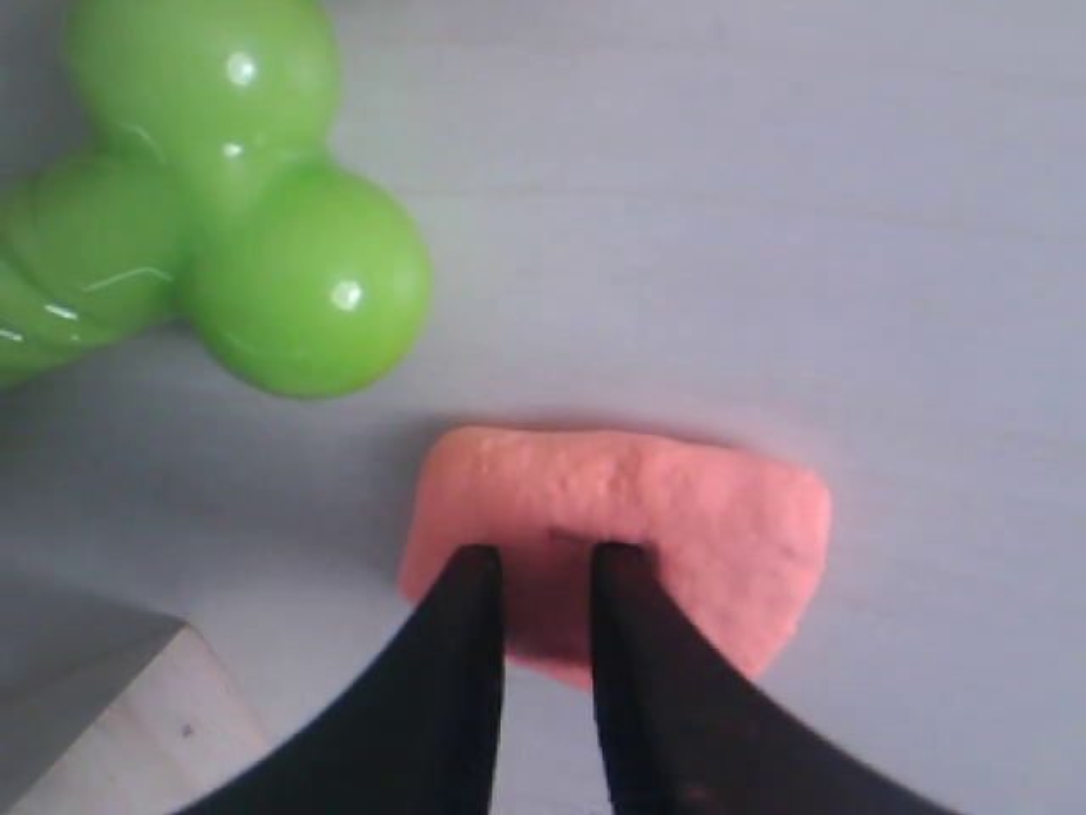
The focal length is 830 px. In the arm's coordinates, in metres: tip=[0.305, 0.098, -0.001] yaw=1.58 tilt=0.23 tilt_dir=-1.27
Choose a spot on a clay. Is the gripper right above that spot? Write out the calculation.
Clay: at (696, 511)
Spot straight below the gripper: (551, 609)
Gap right in the image ≈ 0.018 m
Gap up in the image ≈ 0.018 m
Image right, in the arm's axes = (cos(yaw), sin(yaw)) = (cos(1.58), sin(1.58)) = (-0.009, 1.000)
Image up, in the arm's axes = (-sin(yaw), cos(yaw)) = (-1.000, -0.009)
Move = gap right · image right + gap up · image up = 0.018 · (-0.009, 1.000) + 0.018 · (-1.000, -0.009) = (-0.018, 0.018) m
Target = tip + move = (0.305, 0.098) + (-0.018, 0.018) = (0.287, 0.116) m
Distance to move = √((-0.018)² + 0.018²) = 0.025 m
Lined up (within 0.02 m)? 0.025 ≥ 0.02, so no
